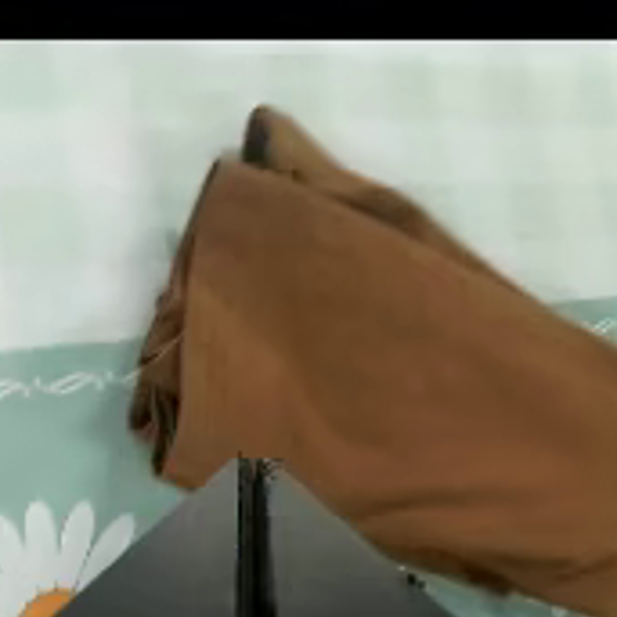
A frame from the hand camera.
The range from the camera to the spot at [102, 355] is 40.7 cm.
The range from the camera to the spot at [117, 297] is 41.7 cm.
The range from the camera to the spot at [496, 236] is 53.4 cm.
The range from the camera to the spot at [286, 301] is 41.5 cm.
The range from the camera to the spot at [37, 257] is 40.5 cm.
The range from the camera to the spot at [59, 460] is 38.7 cm.
